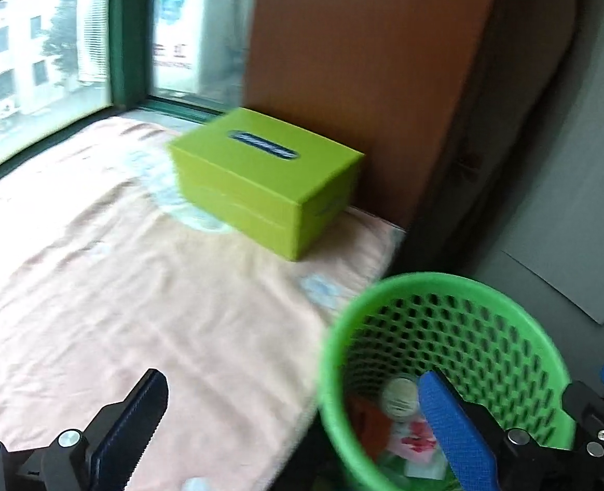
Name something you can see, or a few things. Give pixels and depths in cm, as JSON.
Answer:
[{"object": "lime-green tissue box", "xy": [266, 179], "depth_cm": 33.4}, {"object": "brown wooden panel", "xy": [370, 60], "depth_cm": 34.4}, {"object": "peach blanket", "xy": [84, 304], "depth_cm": 28.5}]

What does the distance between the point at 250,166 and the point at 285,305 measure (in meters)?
0.159

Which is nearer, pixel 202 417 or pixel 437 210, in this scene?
pixel 202 417

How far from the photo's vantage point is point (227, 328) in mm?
295

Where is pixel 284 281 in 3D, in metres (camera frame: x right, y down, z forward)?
(-0.020, 0.040, 0.349)

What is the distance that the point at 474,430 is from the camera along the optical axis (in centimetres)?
6.8

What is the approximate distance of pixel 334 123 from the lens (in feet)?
1.371

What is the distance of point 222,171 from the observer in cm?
34.8

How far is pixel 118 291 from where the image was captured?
30.6cm

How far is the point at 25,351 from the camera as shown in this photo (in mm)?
227

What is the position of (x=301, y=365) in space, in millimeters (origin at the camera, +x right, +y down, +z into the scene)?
(0, 109, 277)

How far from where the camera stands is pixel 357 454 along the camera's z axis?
18.9 cm

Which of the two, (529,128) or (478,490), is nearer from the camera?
(478,490)

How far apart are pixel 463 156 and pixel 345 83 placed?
397 millimetres

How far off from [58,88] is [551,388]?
104.6 cm

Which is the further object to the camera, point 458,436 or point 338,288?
point 338,288

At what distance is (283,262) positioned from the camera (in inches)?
14.57

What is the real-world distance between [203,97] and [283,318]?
901 millimetres
